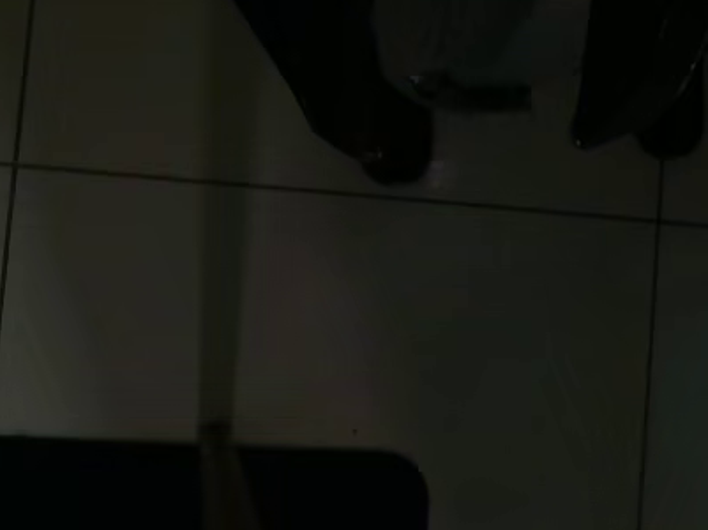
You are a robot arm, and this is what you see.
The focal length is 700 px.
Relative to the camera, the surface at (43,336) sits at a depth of 25.0 inches.
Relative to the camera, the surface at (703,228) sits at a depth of 25.4 inches.
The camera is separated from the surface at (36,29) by 25.0 inches.
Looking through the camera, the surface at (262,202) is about 25.0 inches away.
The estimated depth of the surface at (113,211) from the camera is 25.0 inches.
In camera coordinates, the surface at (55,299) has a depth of 25.0 inches.
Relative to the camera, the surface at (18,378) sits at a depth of 25.0 inches.
